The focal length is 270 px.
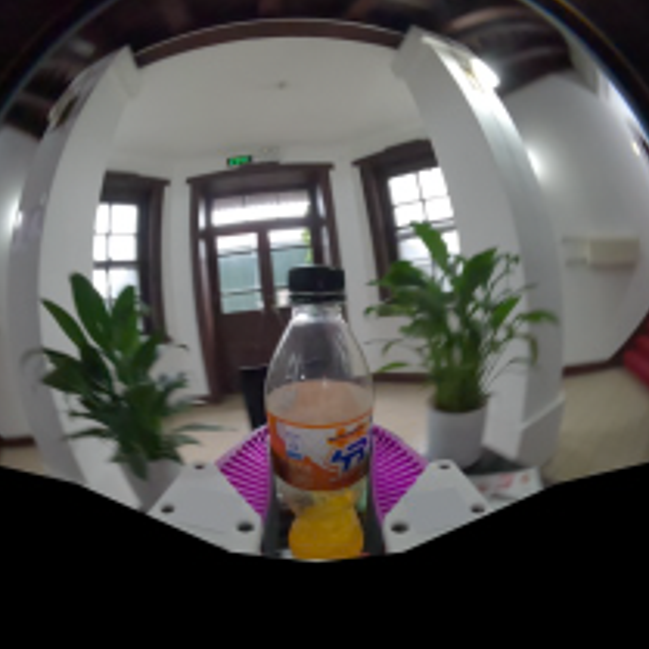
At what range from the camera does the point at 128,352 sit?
1.370 feet

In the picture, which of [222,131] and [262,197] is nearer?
[222,131]

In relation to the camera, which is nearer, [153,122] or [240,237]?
[153,122]

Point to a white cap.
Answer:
(318, 284)

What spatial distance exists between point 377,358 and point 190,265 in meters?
2.698

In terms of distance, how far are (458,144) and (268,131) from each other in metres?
2.546

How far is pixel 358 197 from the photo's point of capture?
3.362 metres

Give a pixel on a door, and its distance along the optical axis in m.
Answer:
[259,256], 3.542 m

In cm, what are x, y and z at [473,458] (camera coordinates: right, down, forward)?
(35.2, 31.7, 50.9)

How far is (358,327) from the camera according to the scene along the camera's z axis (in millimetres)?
3493

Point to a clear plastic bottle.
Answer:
(321, 405)

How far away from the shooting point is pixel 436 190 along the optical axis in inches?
115.87

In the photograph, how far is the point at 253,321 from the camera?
361.8 cm

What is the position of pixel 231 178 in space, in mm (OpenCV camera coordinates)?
(-1210, -1895, 3017)

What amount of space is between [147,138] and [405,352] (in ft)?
13.917

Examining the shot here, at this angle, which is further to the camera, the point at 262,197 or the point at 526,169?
the point at 262,197

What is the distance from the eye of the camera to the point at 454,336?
21.28 inches

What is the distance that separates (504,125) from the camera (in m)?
0.914

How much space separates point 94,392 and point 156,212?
11.194 ft

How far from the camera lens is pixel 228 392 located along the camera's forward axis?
11.727ft
